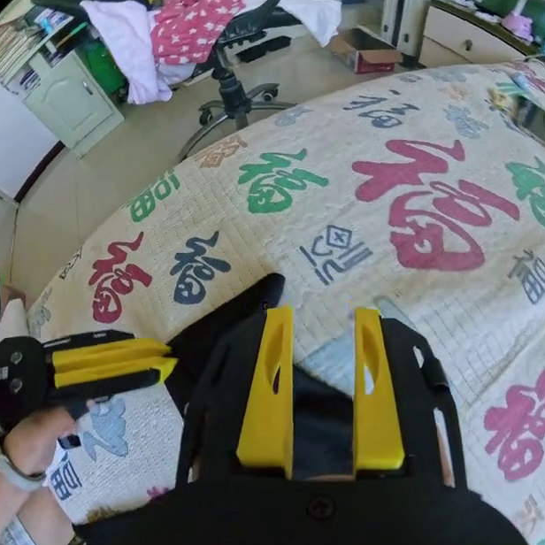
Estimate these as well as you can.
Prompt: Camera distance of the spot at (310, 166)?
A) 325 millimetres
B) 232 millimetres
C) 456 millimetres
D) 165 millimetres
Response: C

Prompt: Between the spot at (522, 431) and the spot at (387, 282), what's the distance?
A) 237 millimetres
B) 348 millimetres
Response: B

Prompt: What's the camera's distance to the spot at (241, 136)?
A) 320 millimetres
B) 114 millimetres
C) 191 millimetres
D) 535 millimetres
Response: D

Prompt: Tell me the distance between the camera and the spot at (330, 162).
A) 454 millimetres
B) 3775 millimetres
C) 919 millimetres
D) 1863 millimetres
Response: A

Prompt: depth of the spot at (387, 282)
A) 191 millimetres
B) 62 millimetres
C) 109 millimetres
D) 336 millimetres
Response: D

